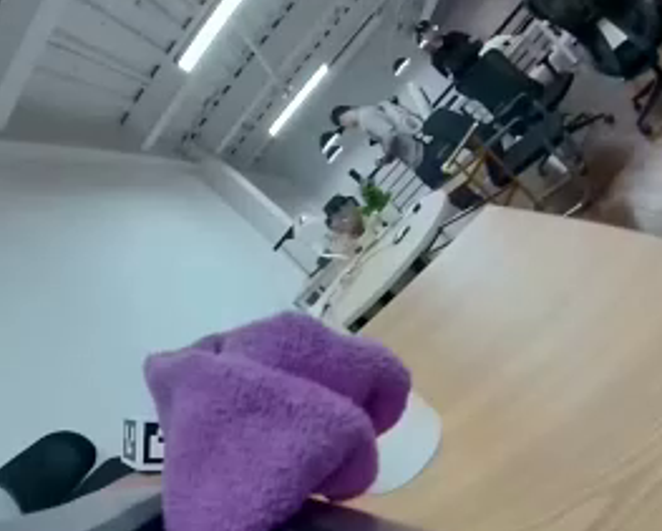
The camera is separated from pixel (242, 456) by 3.0 inches.
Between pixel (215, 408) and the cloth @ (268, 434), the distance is 0.5 inches.
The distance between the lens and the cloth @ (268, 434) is 3.2 inches.
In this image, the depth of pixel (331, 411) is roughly 3.4 inches.
